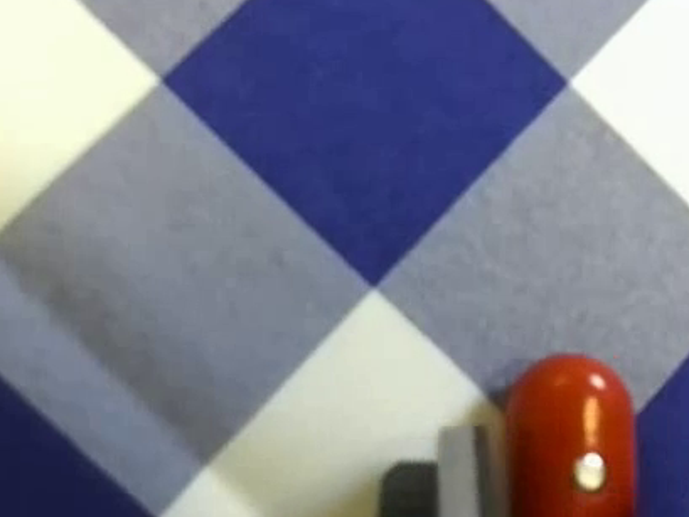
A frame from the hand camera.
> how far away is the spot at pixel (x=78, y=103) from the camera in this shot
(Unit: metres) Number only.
0.170
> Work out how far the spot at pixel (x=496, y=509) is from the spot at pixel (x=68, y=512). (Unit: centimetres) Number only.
5.6
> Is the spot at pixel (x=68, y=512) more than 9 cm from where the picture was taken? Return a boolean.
true
